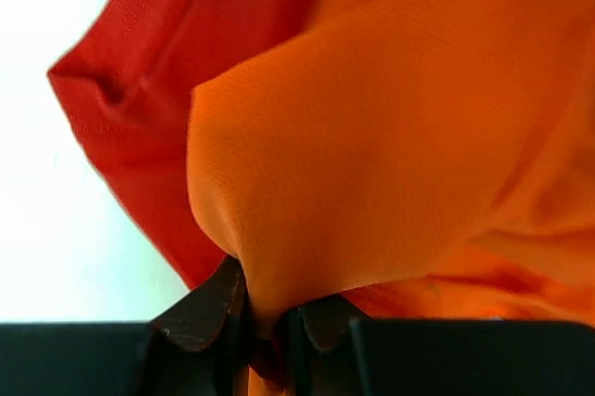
Given that the orange-red shirt at (389, 139) won't move, must the red shirt at (145, 79) go left or right to reach it?
right
Does the red shirt at (145, 79) need to move down or up in the image so that it reaches the orange-red shirt at (389, 139)?
down
Is 0.02 m of forward travel too little to carry the fingertips to the point where they line up with the red shirt at (145, 79)? Return a boolean.
True
